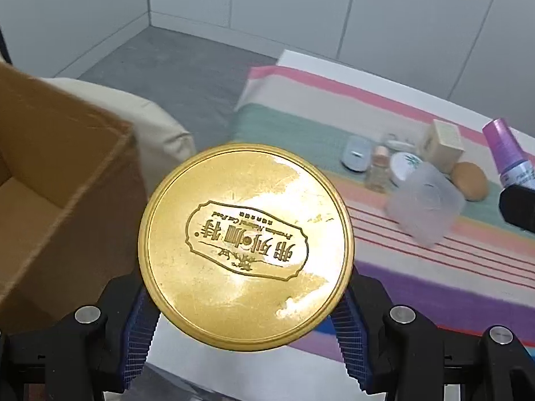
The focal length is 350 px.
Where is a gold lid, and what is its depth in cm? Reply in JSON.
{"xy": [245, 234], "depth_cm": 8.6}
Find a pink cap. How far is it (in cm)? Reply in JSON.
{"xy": [503, 144], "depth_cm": 13.7}
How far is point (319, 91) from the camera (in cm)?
53.0
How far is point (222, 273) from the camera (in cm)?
8.2
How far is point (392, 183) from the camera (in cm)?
41.7
